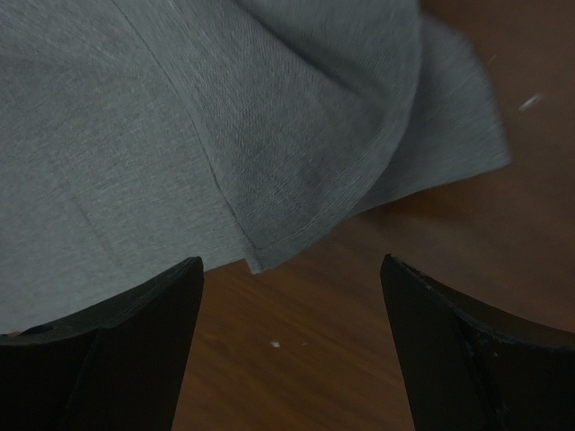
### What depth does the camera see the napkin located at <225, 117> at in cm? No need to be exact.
Approximately 13 centimetres.

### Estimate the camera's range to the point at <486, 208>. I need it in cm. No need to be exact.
Approximately 16 centimetres.

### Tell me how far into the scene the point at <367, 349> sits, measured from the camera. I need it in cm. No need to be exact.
Approximately 22 centimetres.

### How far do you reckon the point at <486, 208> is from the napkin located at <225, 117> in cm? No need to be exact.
Approximately 12 centimetres.

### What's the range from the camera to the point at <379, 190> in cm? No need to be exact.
Approximately 17 centimetres.

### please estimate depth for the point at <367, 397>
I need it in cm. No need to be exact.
Approximately 23 centimetres.

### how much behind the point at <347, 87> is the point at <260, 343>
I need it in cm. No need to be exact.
Approximately 10 centimetres.

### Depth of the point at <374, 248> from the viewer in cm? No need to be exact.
Approximately 19 centimetres.

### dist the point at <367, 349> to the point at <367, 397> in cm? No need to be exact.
Approximately 4 centimetres.

